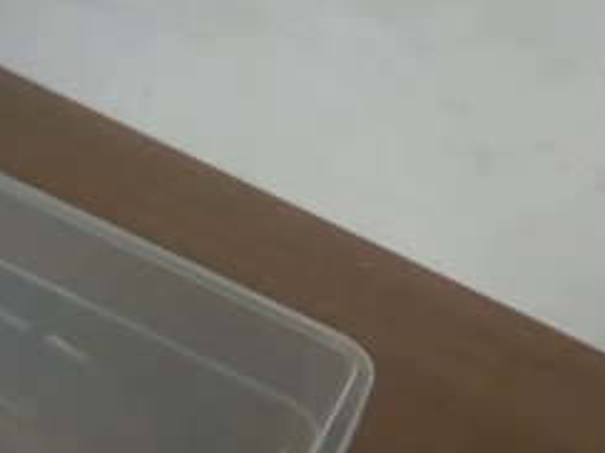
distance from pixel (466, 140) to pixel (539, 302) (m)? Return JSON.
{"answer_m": 0.139}

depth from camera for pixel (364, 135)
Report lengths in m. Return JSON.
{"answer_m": 0.626}

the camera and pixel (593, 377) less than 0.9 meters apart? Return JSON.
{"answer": true}

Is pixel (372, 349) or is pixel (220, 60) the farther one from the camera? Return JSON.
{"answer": "pixel (220, 60)"}

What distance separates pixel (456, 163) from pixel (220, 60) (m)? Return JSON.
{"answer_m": 0.200}

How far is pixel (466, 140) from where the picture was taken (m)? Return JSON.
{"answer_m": 0.602}

